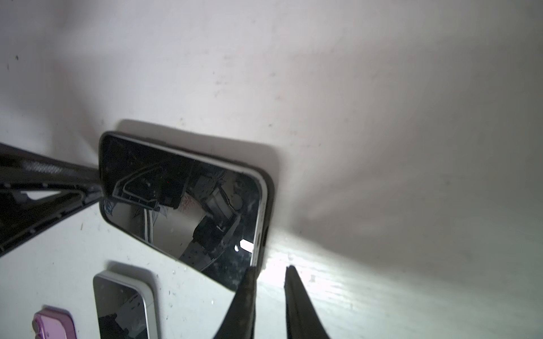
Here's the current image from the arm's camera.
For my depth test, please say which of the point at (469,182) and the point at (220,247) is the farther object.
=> I think the point at (220,247).
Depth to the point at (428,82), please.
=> 3.4 inches or so.
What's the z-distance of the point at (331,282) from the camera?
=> Approximately 4.3 inches.
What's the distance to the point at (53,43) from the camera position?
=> It's 6.9 inches away.
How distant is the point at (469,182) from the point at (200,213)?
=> Roughly 5.7 inches in a straight line.
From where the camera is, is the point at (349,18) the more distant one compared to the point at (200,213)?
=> No.
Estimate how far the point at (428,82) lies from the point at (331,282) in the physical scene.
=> approx 4.2 inches
